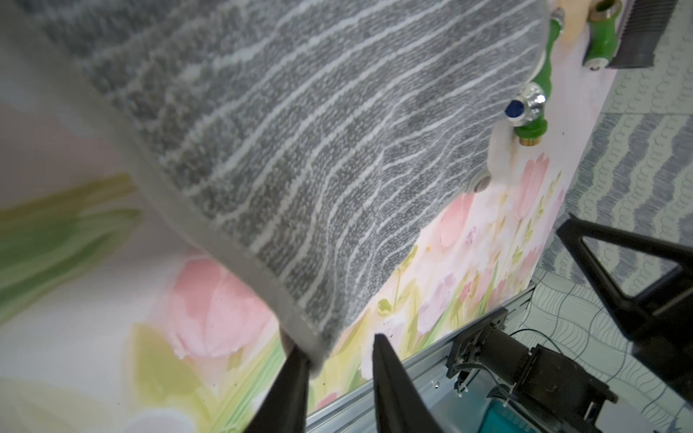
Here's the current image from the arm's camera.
camera to the spot at pixel column 371, row 308 distance pls
Tell me briefly.
212 mm or so.
What distance separates the spot at pixel column 246, row 88 from the spot at pixel column 371, row 308? Tell me briefly.
About 188 mm, straight-line.
Does the camera see the spot at pixel column 119, row 408 from a shorter distance than the spot at pixel column 414, row 275?
yes
Now determine: the spot at pixel column 409, row 289 or the spot at pixel column 246, row 88, which is farther from the camera? Answer in a sentence.
The spot at pixel column 409, row 289 is further away.
Estimate the true distance between the spot at pixel column 414, row 275 and the spot at pixel column 409, row 289. Tell me briefly.
Around 15 mm, point to point.
what depth is the spot at pixel column 132, row 324 at
Tell me briefly.
Approximately 107 mm.
Let me know the depth of the spot at pixel column 554, row 332. Answer in a sentence.
It's roughly 599 mm from the lens.
How far is the spot at pixel column 119, row 408 to the spot at pixel column 554, row 332? Tell me briefly.
roughly 818 mm
